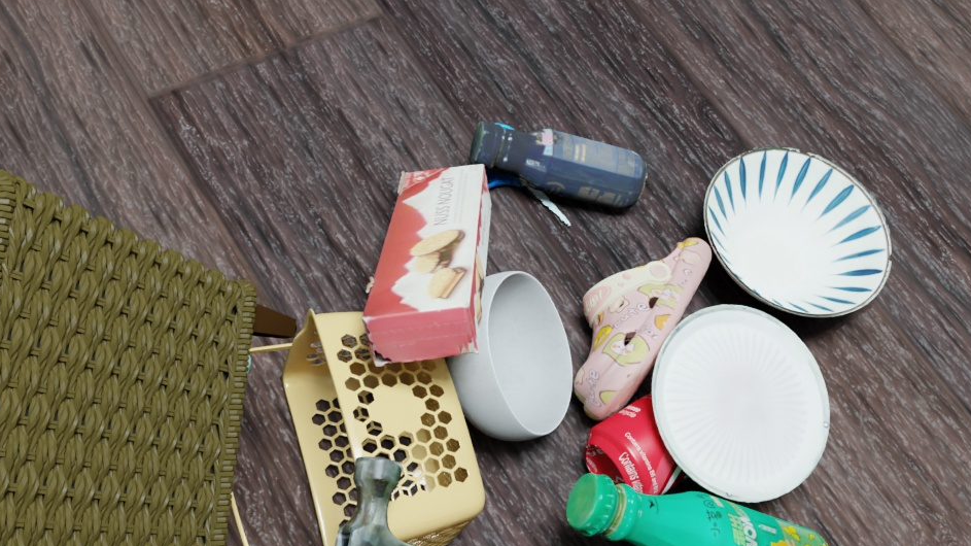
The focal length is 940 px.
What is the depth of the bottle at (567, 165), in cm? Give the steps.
Opposite edges: (472, 139), (644, 186)
True size: about 16.3 cm
Size in the image = sqrt((644 - 472)^2 + (186 - 139)^2) = 178 px
Distance from the camera = focal length * true size / size in the image = 940 * 16.3 / 178 = 86.1 cm
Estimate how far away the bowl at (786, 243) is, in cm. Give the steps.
Opposite edges: (705, 230), (889, 230)
True size: about 16.9 cm
Size in the image = 889 - 705 = 184 px
Distance from the camera = focal length * true size / size in the image = 940 * 16.9 / 184 = 86.3 cm
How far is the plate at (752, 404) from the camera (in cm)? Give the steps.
Opposite edges: (741, 304), (741, 502)
True size: about 15.6 cm
Size in the image = 502 - 304 = 198 px
Distance from the camera = focal length * true size / size in the image = 940 * 15.6 / 198 = 74.1 cm
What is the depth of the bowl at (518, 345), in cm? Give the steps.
Opposite edges: (511, 270), (511, 441)
True size: about 13.7 cm
Size in the image = 441 - 270 = 171 px
Distance from the camera = focal length * true size / size in the image = 940 * 13.7 / 171 = 75.3 cm
